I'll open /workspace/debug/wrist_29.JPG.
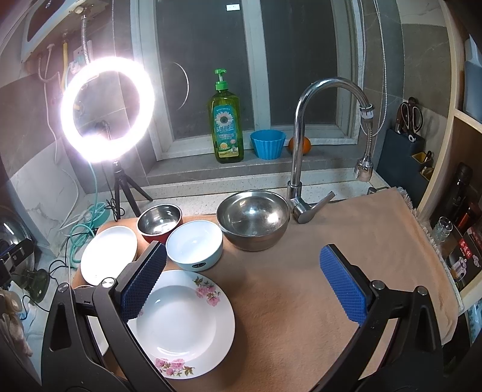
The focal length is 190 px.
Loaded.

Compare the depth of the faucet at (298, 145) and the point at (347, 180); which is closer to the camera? faucet at (298, 145)
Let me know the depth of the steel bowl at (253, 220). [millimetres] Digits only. 395
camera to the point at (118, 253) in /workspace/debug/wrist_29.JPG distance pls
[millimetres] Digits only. 360
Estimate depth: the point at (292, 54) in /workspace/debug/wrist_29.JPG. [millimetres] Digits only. 477
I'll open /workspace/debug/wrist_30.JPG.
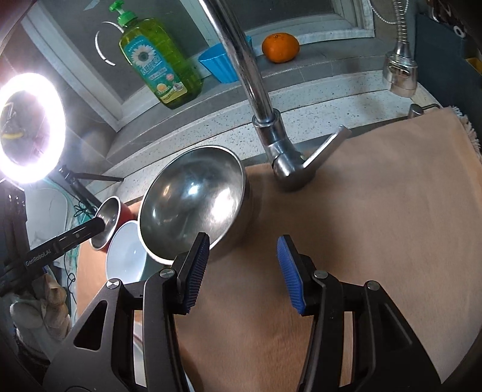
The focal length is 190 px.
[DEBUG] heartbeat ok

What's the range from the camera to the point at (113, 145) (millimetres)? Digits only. 432
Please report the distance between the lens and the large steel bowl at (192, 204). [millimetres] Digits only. 231
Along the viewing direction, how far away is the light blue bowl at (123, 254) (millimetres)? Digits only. 235
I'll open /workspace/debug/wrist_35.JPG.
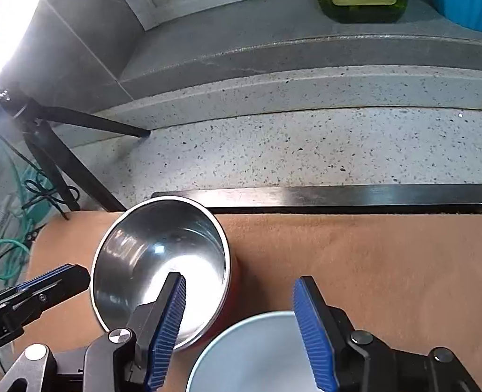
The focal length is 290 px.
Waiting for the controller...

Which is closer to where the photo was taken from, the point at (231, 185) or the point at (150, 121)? point at (231, 185)
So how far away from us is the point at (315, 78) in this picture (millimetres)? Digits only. 261
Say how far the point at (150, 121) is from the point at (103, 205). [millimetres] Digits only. 137
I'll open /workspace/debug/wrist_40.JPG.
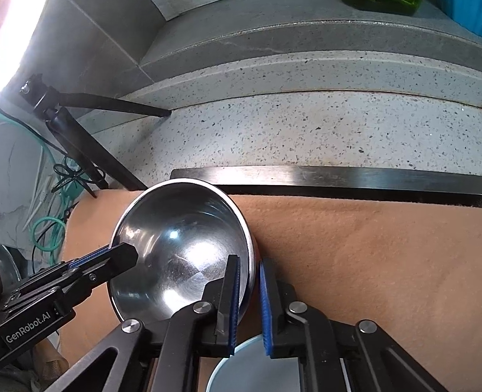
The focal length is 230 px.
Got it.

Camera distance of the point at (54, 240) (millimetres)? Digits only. 321
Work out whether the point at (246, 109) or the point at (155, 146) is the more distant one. point at (155, 146)
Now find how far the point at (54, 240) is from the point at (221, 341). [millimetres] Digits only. 435
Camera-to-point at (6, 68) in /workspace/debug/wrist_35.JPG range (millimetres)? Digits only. 181
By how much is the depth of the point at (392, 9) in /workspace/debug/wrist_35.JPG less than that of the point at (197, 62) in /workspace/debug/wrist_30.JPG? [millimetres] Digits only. 149
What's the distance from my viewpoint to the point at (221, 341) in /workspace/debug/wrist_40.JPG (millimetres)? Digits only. 63
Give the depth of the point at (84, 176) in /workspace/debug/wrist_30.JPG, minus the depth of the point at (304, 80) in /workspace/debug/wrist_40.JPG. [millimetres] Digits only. 130
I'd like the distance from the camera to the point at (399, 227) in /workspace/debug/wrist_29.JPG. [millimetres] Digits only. 339
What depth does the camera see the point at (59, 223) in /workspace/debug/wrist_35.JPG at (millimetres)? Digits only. 315
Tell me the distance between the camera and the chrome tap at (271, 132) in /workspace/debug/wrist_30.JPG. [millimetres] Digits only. 209
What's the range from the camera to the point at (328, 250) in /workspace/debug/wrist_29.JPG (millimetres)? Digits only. 96
